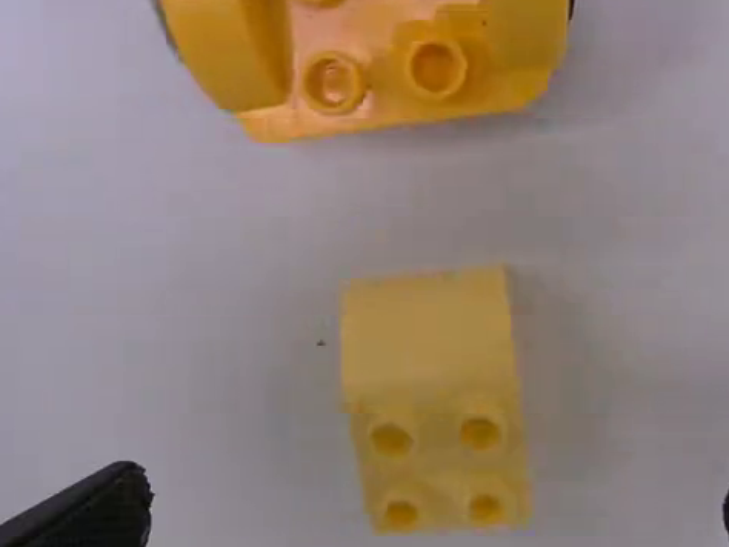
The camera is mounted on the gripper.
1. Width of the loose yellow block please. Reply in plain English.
roughly 3.2 cm
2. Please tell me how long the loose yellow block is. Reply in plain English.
Best guess, 5.0 cm.
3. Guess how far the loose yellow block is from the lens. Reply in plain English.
10.9 cm, roughly.
